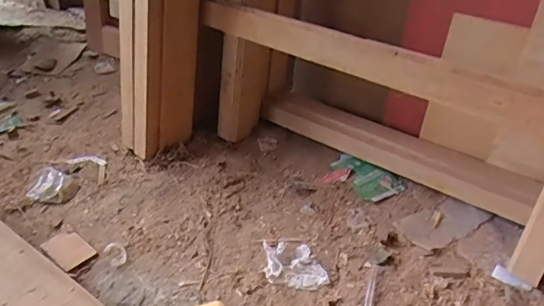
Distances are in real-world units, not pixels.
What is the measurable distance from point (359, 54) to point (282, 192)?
0.348 m

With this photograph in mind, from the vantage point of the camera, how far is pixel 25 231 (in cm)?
90.3

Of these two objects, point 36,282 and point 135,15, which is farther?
point 135,15

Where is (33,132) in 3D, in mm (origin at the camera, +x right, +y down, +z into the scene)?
(-578, -50, 1146)

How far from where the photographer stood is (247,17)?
35.96 inches

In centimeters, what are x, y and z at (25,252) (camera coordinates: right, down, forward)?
(-41.1, 16.5, 78.6)

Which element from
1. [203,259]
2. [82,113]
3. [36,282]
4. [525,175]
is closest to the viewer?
[36,282]

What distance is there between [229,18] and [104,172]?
43.3 centimetres

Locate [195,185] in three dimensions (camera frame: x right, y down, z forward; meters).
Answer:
(-0.162, 0.068, 1.004)

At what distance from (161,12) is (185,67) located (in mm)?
135

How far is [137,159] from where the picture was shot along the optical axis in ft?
3.449

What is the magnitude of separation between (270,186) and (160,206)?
23.5cm

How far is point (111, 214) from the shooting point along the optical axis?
36.66 inches

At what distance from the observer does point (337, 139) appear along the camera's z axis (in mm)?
1072

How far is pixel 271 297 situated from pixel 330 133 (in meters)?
0.429

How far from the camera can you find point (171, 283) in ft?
2.610

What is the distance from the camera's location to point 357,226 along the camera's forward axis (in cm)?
93.0

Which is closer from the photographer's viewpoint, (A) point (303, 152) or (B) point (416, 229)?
(B) point (416, 229)

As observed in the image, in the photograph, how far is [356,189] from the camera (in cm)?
101.3

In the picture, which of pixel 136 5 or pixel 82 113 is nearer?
pixel 136 5

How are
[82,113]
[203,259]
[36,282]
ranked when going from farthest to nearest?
[82,113] → [203,259] → [36,282]

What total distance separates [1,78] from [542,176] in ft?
4.725

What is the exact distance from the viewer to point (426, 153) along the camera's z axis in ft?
3.346
